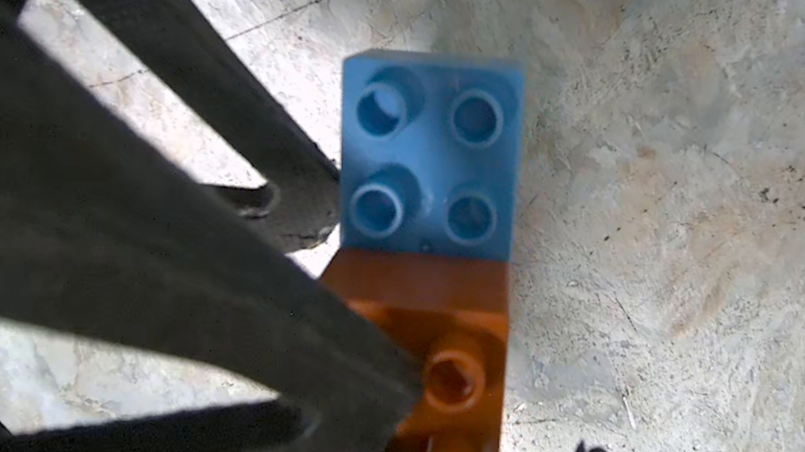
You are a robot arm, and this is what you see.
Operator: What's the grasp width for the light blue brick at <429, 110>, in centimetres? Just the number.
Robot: 3.0
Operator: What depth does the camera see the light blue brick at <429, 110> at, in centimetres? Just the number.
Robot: 10.1
